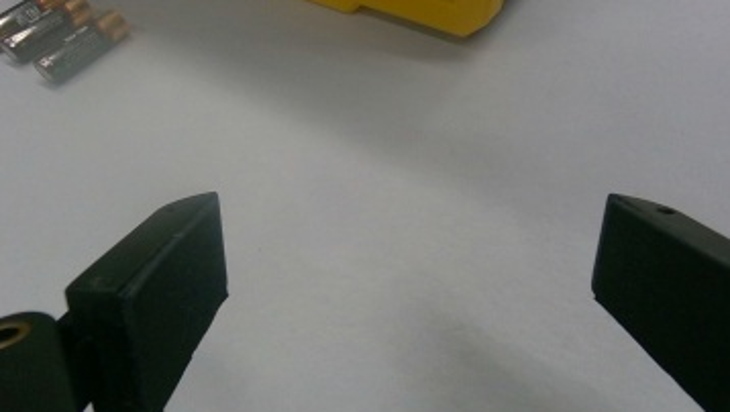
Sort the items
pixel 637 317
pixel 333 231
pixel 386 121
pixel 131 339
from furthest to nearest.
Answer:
pixel 386 121
pixel 333 231
pixel 637 317
pixel 131 339

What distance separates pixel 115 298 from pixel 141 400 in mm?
17

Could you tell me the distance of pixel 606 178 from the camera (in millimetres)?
166

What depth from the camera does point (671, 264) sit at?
7.6 cm

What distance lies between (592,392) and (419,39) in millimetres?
171

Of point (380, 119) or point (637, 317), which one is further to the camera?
point (380, 119)

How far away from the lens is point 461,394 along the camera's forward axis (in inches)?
5.01

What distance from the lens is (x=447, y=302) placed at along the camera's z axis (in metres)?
0.143

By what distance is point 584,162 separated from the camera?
0.562ft

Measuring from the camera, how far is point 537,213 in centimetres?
16.0

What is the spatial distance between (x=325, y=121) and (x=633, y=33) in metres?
0.158

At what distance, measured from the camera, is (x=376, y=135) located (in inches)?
7.31

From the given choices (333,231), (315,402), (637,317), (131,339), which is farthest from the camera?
(333,231)

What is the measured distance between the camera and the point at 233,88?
208 millimetres

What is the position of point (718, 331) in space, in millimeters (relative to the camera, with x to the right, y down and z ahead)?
(54, 19, 68)

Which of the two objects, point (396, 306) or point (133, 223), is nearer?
point (396, 306)

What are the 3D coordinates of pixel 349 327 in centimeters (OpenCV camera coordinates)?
(-0.5, 3.8, 14.0)

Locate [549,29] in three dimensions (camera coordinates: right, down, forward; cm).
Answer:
(9.3, -8.9, 21.9)

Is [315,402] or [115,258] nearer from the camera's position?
[115,258]

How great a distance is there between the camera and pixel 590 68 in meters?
0.201

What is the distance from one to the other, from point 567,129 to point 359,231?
0.097m

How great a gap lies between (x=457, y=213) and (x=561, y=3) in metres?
0.149
